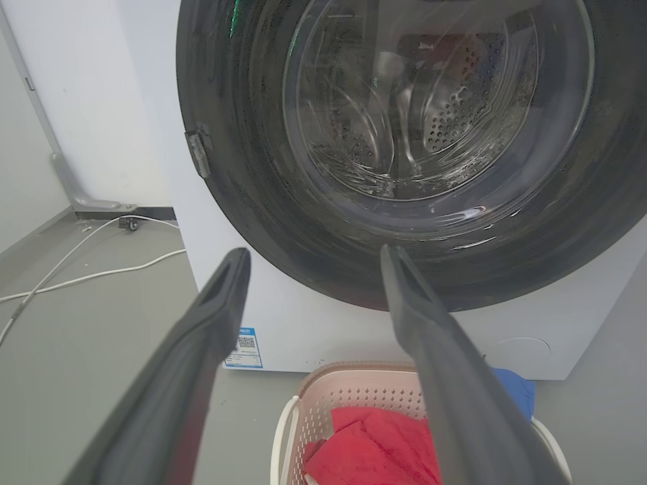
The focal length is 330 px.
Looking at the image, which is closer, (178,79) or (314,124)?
(178,79)

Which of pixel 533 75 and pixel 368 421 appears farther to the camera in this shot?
pixel 368 421

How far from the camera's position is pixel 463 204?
0.416 m

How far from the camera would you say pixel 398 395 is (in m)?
0.485

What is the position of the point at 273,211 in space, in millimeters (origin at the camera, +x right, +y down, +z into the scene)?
(-56, -36, 374)

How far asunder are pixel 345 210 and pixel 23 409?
27.51 inches

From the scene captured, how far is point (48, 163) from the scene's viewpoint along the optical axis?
993 millimetres

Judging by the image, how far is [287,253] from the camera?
0.399 m

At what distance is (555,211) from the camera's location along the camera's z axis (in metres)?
0.352

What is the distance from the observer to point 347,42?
330 millimetres

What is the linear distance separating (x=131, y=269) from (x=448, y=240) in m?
0.876

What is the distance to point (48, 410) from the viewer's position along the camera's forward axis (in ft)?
1.947

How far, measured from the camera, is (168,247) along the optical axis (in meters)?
1.014

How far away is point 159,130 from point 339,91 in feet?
0.667

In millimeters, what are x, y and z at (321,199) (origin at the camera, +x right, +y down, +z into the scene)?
(-3, -53, 406)

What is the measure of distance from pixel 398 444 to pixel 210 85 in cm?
47.3

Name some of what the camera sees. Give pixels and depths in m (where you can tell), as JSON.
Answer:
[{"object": "metal hinge", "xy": [197, 151], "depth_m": 0.331}, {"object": "white cable", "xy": [37, 289]}]

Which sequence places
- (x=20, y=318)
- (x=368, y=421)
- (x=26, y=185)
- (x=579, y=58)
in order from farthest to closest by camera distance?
(x=26, y=185)
(x=20, y=318)
(x=368, y=421)
(x=579, y=58)
